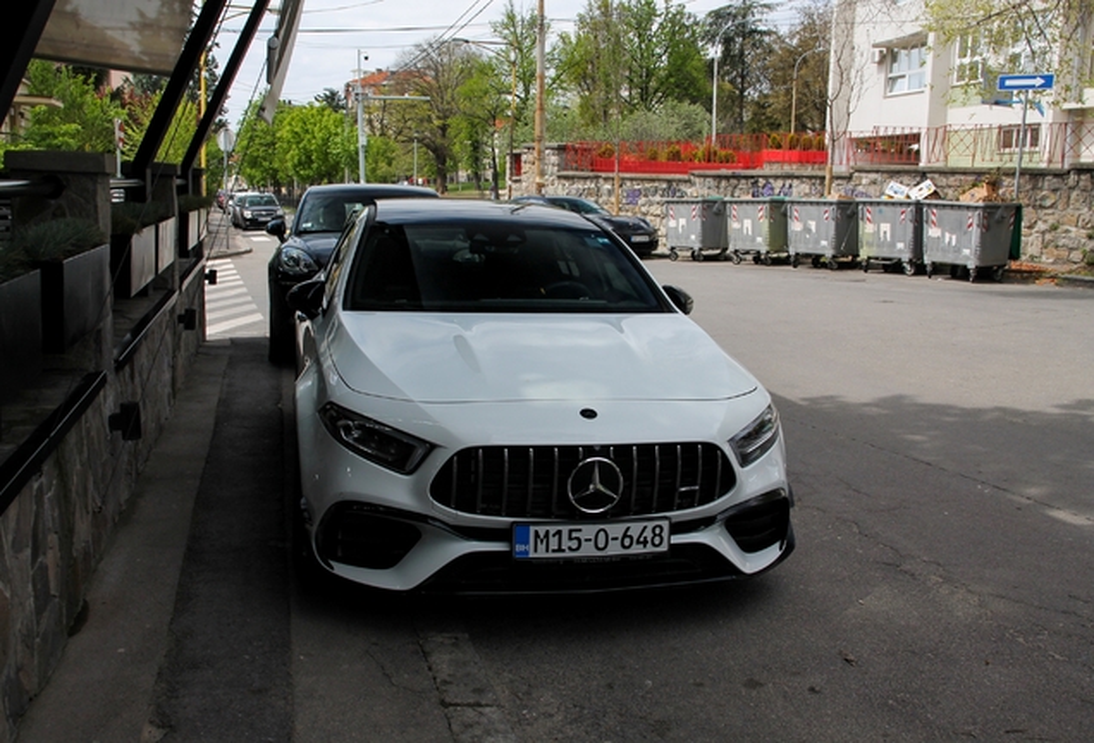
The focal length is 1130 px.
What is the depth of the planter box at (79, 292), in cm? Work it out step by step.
Edges: (63, 259), (66, 351)
Physical size: about 32.4 cm
Apparent size = sqrt((66 - 63)^2 + (351 - 259)^2) = 92 px
Distance from the camera = focal length * physical size / apparent size = 1130 * 32.4 / 92 = 398.0 cm
